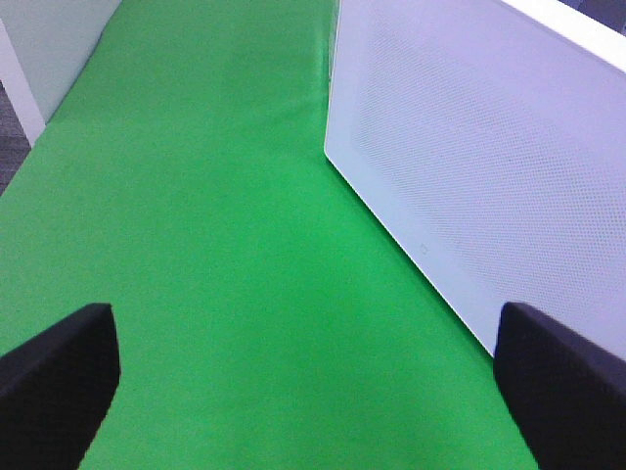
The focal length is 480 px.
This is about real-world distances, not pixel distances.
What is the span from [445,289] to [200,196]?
0.244m

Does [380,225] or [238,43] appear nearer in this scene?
[380,225]

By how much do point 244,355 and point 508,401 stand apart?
27.5 centimetres

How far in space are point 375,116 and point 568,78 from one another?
174 mm

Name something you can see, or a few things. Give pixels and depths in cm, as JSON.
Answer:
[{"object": "door", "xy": [488, 147], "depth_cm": 29.6}]

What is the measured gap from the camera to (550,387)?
0.326 feet

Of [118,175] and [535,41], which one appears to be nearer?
[535,41]

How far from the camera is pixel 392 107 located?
14.45 inches

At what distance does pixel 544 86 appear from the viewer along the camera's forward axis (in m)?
0.248

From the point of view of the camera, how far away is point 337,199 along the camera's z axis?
471mm

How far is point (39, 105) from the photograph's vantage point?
1.865 feet

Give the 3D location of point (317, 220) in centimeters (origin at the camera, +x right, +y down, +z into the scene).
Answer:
(0.6, 0.7, 45.3)

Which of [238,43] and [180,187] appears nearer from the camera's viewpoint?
[180,187]

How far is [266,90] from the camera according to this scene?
582 mm

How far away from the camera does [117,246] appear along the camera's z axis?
430 mm

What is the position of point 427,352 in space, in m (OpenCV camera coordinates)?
(0.089, 0.106, 0.371)

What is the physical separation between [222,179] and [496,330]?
28.6cm

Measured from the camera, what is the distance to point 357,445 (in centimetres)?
32.7
